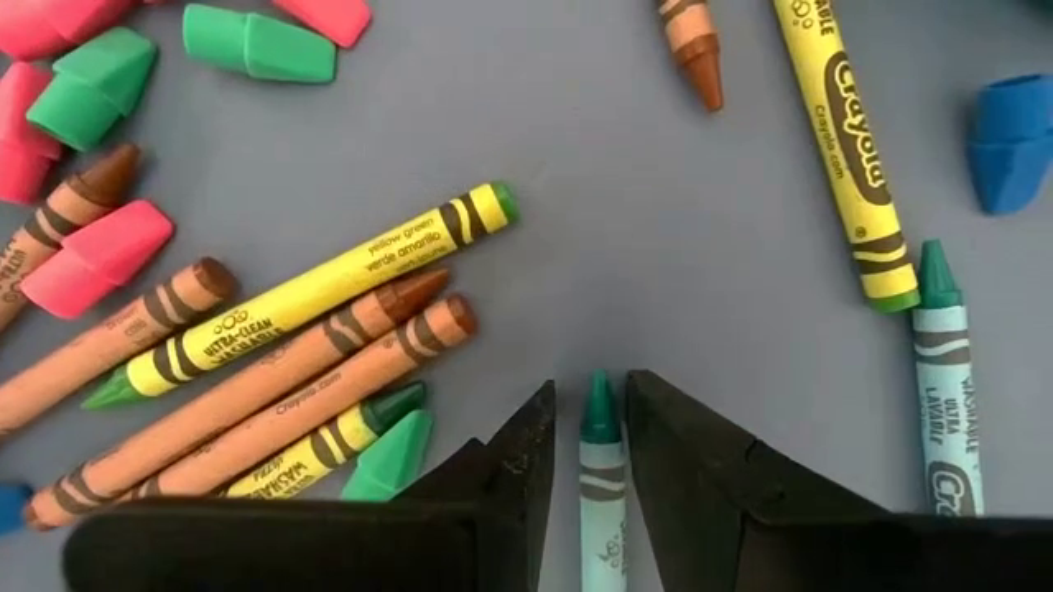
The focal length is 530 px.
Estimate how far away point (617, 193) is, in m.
0.105
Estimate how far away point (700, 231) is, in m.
0.106
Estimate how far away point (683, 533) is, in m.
0.073
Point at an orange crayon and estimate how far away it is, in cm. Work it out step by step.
Pixel: (101, 479)
Endpoints: (34, 520), (446, 270)
Span in pixels = √((446 − 34)² + (520 − 270)²) = 482 px
Actual span ≈ 9.2 cm
Distance = focal length × actual span ÷ span in pixels = 530 × 9.2 ÷ 482 = 10.1 cm
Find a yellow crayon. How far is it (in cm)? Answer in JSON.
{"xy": [810, 33], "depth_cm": 9.6}
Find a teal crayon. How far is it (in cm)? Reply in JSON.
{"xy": [941, 352], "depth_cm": 10.1}
